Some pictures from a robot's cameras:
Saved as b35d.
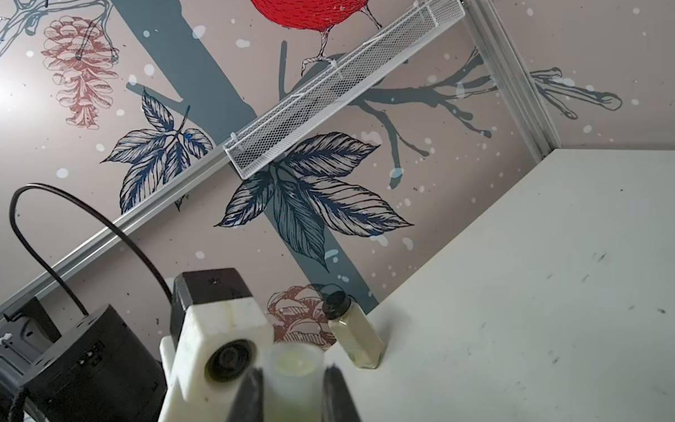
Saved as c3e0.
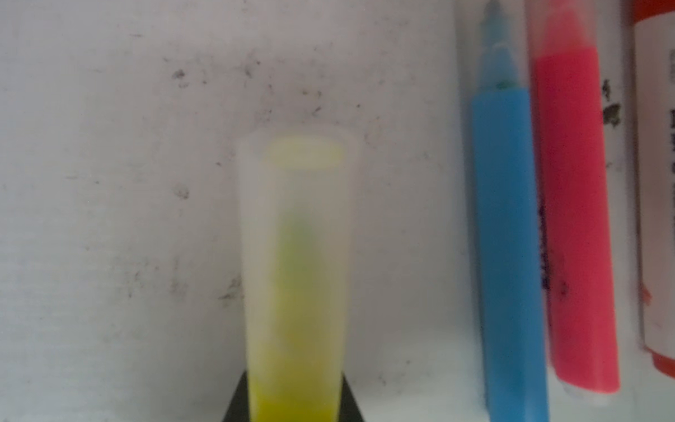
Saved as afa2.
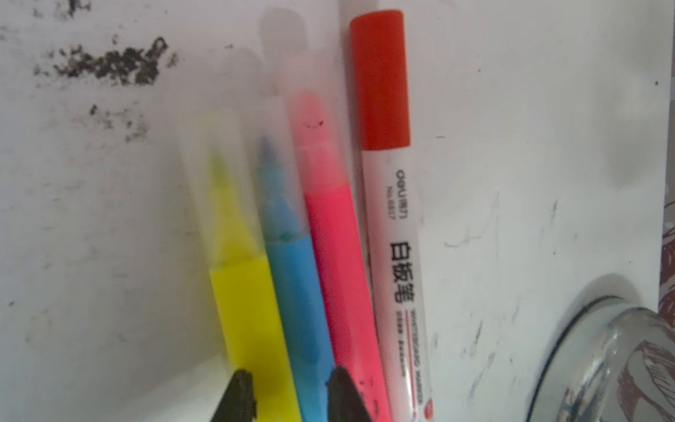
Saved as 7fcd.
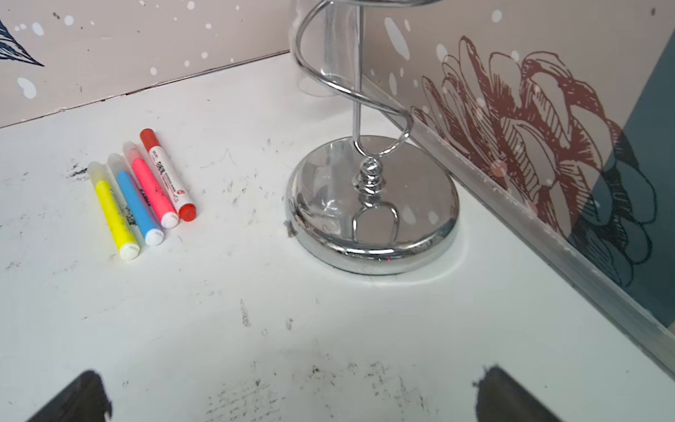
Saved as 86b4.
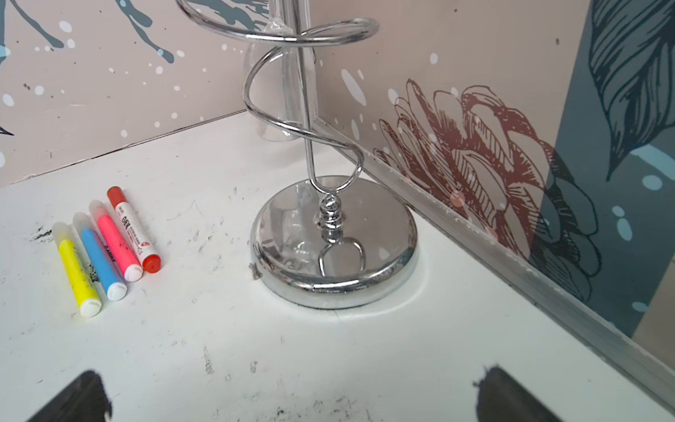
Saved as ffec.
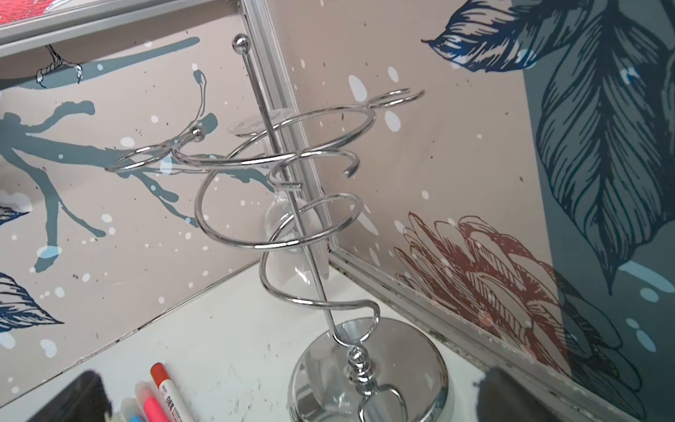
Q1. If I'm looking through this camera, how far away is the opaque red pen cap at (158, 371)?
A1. Its depth is about 43.9 cm.

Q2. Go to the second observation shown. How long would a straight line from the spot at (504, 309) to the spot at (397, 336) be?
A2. Straight line: 3.1 cm.

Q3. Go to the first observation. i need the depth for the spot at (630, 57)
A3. Somewhere near 60.5 cm.

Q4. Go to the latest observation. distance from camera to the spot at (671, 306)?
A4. Approximately 28.1 cm.

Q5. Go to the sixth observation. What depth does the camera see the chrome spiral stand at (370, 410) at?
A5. The camera is 33.6 cm from the chrome spiral stand at (370, 410).

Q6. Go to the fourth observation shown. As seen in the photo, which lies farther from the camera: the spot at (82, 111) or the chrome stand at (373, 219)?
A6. the spot at (82, 111)

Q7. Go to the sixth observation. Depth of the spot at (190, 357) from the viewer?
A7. The camera is 47.0 cm from the spot at (190, 357).

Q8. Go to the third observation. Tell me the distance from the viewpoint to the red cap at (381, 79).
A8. Estimated at 11.1 cm.

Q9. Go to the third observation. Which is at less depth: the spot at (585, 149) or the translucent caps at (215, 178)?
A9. Should be the translucent caps at (215, 178).

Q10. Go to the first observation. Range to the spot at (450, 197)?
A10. I'd estimate 79.5 cm.

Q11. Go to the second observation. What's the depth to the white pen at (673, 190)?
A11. Looks like 12.8 cm.

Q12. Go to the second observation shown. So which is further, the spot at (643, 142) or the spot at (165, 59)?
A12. The spot at (643, 142) is more distant.

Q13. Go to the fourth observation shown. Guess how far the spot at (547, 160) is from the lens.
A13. About 36.0 cm from the camera.

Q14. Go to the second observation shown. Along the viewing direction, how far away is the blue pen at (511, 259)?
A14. About 11.5 cm from the camera.

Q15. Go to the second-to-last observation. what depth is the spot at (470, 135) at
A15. Estimated at 37.4 cm.

